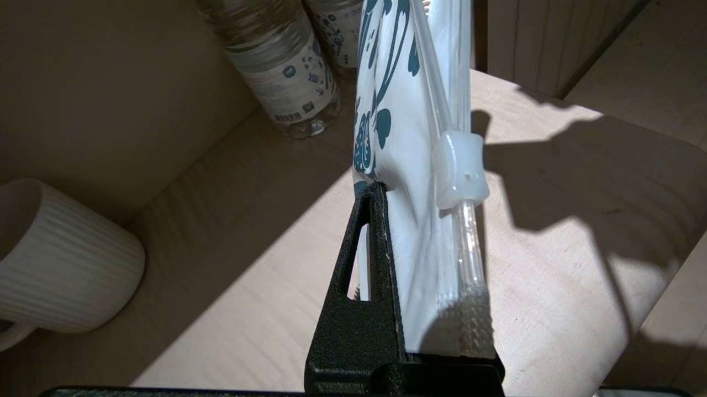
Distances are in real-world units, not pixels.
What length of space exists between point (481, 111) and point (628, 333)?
180 millimetres

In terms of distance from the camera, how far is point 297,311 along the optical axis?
0.244m

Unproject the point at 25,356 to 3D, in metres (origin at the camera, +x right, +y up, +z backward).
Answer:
(-0.271, -0.125, -0.293)

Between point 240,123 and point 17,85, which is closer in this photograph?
point 17,85

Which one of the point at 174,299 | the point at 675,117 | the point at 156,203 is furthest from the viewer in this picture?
the point at 675,117

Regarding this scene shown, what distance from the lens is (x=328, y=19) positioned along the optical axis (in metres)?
0.295

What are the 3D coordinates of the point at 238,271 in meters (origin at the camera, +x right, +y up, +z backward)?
(-0.090, -0.052, -0.276)

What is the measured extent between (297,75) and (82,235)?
0.195 m

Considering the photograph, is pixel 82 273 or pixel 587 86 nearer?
pixel 82 273

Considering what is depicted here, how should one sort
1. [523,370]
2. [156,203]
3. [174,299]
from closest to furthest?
[523,370] → [174,299] → [156,203]

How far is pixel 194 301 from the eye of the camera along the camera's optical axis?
0.273 m

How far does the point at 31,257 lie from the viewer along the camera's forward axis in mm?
225

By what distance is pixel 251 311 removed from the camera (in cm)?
25.5

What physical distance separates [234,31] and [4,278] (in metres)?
0.214

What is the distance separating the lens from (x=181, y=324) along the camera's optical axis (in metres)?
0.266

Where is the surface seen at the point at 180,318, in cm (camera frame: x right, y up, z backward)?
(-13.2, -8.7, -26.8)

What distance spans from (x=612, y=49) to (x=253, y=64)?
59.58 inches

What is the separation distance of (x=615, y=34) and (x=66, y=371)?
1717 millimetres

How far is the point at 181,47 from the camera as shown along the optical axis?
11.81 inches

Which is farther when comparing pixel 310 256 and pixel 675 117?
pixel 675 117

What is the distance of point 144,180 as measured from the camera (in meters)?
0.339

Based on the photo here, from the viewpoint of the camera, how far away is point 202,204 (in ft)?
1.075

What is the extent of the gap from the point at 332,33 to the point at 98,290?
0.903 feet
